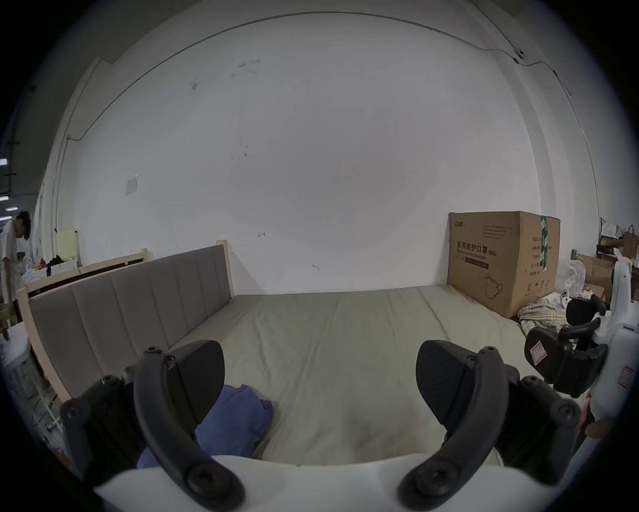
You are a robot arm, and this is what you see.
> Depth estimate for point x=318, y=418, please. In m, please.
Point x=318, y=418 sits about 0.328 m away.
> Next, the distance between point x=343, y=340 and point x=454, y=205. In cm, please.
Roughly 113.9 cm in a straight line.
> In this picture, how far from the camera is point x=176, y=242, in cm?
Somewhere near 118.0 cm.
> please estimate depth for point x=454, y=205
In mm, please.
Looks like 1055 mm.
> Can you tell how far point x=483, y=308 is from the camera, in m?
0.703 m or so.
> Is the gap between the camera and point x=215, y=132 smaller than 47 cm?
No
